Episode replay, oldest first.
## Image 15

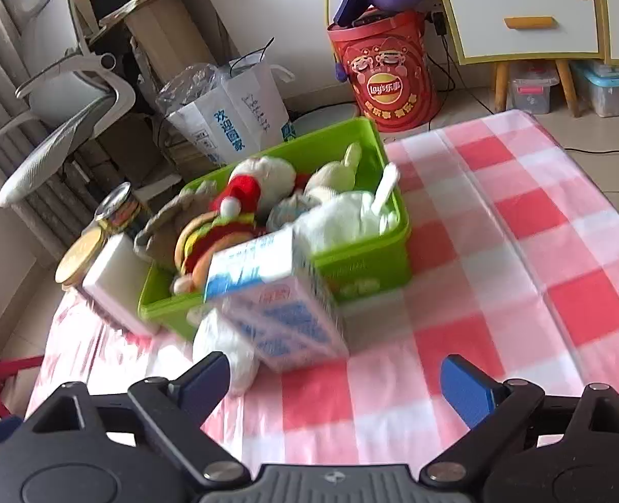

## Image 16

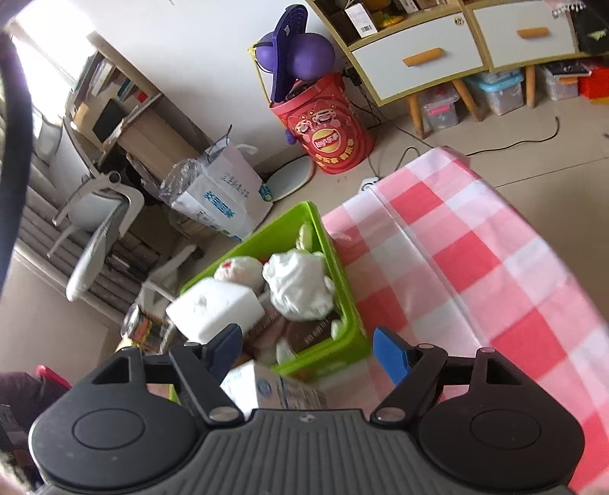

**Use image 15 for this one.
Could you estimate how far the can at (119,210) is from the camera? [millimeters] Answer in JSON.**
{"value_mm": 377}

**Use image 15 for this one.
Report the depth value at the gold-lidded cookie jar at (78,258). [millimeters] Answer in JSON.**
{"value_mm": 385}

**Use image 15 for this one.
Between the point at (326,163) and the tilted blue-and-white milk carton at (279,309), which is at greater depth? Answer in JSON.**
{"value": "point at (326,163)"}

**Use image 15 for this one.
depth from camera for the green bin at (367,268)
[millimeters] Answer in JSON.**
{"value_mm": 296}

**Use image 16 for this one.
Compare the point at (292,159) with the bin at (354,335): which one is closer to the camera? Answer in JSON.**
{"value": "bin at (354,335)"}

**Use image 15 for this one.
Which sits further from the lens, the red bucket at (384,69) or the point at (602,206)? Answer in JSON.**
{"value": "red bucket at (384,69)"}

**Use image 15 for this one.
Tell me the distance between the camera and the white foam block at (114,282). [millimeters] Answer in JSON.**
{"value_mm": 360}

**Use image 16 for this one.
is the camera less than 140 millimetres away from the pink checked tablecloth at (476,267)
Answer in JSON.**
{"value": false}

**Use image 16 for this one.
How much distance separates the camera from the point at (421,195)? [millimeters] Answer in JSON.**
{"value_mm": 340}

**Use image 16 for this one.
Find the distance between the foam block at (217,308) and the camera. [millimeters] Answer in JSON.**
{"value_mm": 249}

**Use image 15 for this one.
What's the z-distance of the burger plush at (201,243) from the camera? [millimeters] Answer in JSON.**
{"value_mm": 309}

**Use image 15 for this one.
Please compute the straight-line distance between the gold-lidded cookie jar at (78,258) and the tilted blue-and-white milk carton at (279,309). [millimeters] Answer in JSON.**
{"value_mm": 289}

